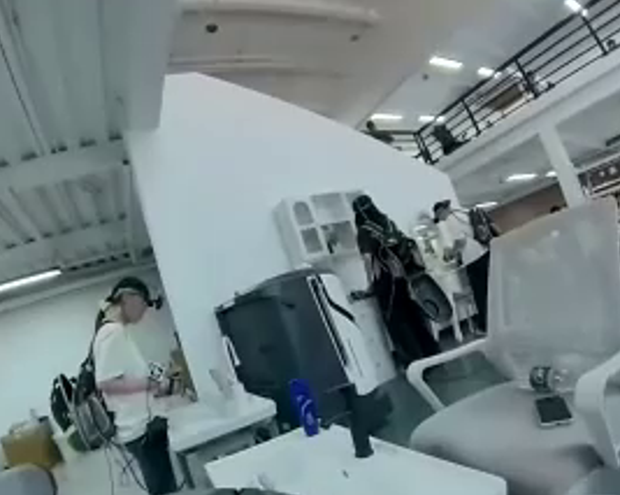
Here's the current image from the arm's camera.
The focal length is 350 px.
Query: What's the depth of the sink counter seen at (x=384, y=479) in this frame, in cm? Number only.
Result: 59.4
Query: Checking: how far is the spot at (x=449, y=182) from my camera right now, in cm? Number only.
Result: 496.2
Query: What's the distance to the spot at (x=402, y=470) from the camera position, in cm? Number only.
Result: 60.8
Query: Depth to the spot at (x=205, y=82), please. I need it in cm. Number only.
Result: 359.3
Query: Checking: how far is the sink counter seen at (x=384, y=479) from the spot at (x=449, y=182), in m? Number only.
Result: 4.914
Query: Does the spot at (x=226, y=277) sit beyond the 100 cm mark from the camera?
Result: Yes
